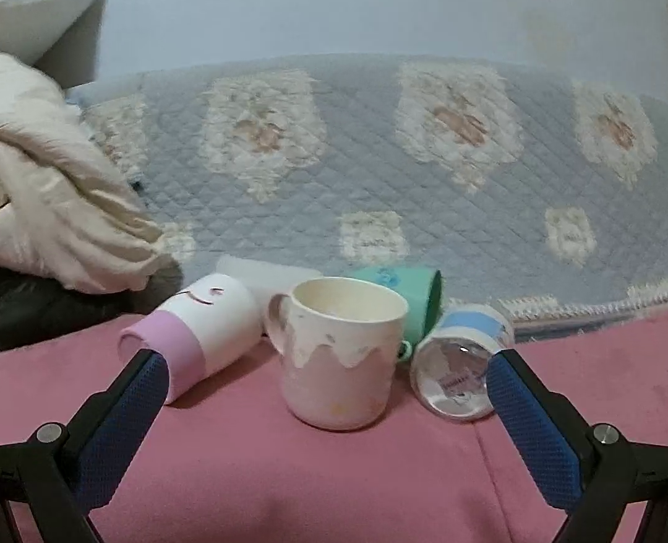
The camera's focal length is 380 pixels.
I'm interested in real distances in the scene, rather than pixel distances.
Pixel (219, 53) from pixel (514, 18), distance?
approx. 54.0 cm

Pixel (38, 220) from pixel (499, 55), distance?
approx. 71.6 cm

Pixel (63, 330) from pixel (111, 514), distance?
approx. 24.5 cm

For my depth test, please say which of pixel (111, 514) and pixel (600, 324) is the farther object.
pixel (600, 324)

